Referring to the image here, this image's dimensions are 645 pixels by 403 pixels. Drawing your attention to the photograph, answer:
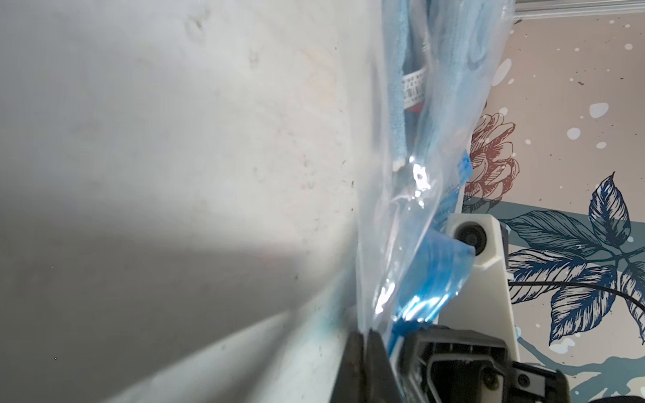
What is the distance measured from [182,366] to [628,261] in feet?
2.420

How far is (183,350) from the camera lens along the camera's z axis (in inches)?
2.66

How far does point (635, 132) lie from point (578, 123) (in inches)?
3.66

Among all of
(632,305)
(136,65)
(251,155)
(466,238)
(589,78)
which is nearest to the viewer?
(136,65)

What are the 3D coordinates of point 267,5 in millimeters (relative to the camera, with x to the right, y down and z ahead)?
(-12, -40, 64)

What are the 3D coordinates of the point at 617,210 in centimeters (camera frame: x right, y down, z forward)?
(56.2, 1.7, 50.6)

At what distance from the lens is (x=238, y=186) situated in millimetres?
69

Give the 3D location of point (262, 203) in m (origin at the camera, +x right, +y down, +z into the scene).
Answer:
(-0.014, 0.000, 0.077)

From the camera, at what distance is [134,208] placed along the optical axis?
0.053 meters

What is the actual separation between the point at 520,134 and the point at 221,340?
72.4cm

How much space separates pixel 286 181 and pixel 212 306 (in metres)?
0.032

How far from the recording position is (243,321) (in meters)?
0.081

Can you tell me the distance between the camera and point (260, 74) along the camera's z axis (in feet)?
0.220

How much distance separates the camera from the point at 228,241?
0.233 ft

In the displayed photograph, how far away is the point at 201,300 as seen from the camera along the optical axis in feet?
0.225

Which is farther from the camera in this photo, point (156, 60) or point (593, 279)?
point (593, 279)

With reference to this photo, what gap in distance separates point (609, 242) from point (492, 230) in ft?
1.790

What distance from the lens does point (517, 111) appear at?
611mm

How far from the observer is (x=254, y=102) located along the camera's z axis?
67mm

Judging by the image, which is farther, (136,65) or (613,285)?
(613,285)

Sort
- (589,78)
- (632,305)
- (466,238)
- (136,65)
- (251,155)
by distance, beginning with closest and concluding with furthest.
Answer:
(136,65)
(251,155)
(466,238)
(632,305)
(589,78)

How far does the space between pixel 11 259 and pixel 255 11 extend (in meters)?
0.053

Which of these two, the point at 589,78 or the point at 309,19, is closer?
the point at 309,19
